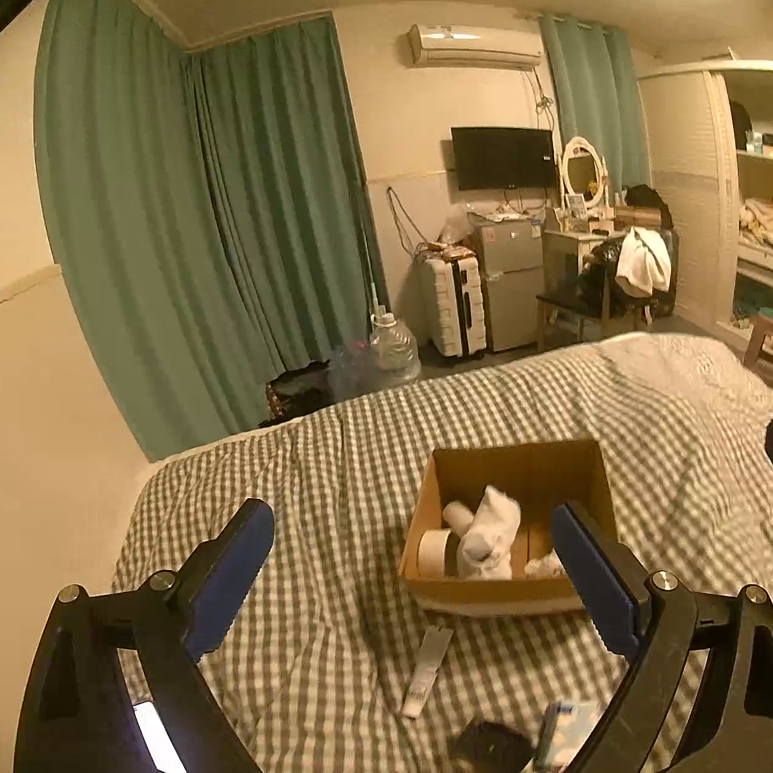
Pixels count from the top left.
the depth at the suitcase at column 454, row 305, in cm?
Approx. 204.5cm
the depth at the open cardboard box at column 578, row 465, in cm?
Approx. 45.0cm
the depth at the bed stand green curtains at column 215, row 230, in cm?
Approx. 174.9cm
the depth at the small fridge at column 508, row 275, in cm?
Approx. 205.9cm
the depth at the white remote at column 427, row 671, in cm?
Approx. 33.4cm
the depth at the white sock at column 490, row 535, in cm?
Approx. 37.0cm
